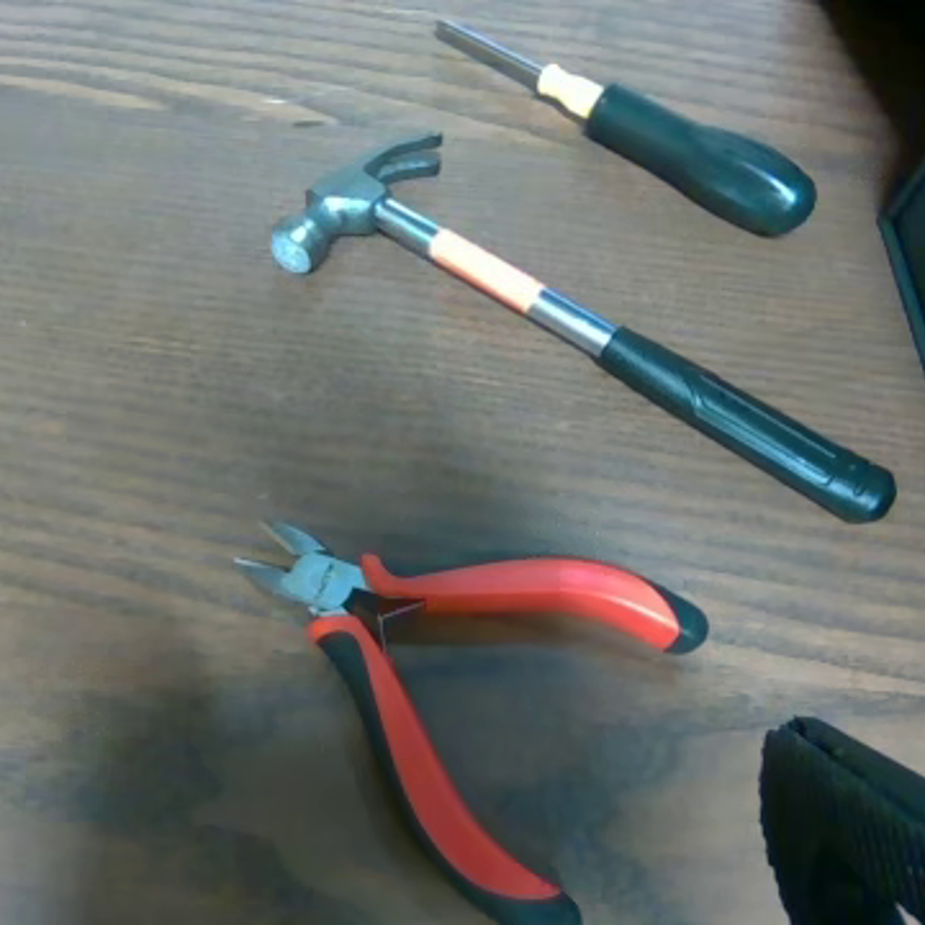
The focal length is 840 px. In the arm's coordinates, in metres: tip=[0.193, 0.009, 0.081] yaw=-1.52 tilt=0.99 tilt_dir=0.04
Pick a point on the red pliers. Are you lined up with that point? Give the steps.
Red pliers: pixel (345, 592)
Spot straight below the gripper: (345, 849)
Gap right in the picture ~ -0.001 m
Gap up in the picture ~ 0.054 m
Picture right, in the arm's axes = (cos(yaw), sin(yaw)) = (cos(-1.52), sin(-1.52)) = (0.051, -0.999)
Picture up, in the arm's axes = (-sin(yaw), cos(yaw)) = (0.999, 0.051)
Move = gap right * picture right + gap up * picture up = -0.001 * (0.051, -0.999) + 0.054 * (0.999, 0.051) = (0.054, 0.004) m
Goal = tip + move = (0.193, 0.009) + (0.054, 0.004) = (0.247, 0.013) m
Distance to move = sqrt(0.054**2 + 0.004**2) = 0.054 m
Lined up (within 0.02 m)? 0.054 >= 0.02, so no
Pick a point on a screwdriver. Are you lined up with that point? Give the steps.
Screwdriver: pixel (733, 176)
Spot straight below the gripper: (345, 849)
Gap right in the picture ~ 0.116 m
Gap up in the picture ~ 0.190 m
Picture right, in the arm's axes = (cos(yaw), sin(yaw)) = (cos(-1.52), sin(-1.52)) = (0.051, -0.999)
Picture up, in the arm's axes = (-sin(yaw), cos(yaw)) = (0.999, 0.051)
Move = gap right * picture right + gap up * picture up = 0.116 * (0.051, -0.999) + 0.190 * (0.999, 0.051) = (0.196, -0.106) m
Goal = tip + move = (0.193, 0.009) + (0.196, -0.106) = (0.389, -0.097) m
Distance to move = sqrt(0.196**2 + (-0.106)**2) = 0.223 m
Lined up (within 0.02 m)? 0.223 >= 0.02, so no
